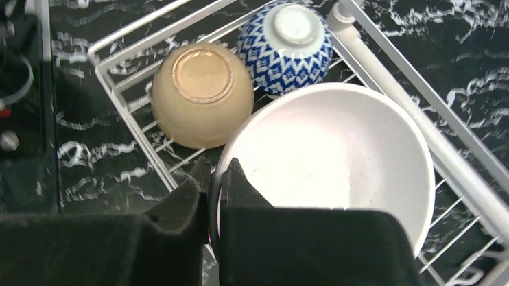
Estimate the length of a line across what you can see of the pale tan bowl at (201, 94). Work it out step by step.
Physical size ≈ 10.7 cm
Edges: (166, 135), (235, 55)
Size in pixels = sqrt((235 - 166)^2 + (135 - 55)^2) = 106 px
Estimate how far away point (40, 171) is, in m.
0.345
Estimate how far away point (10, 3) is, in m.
0.344
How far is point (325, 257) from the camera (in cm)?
3.1
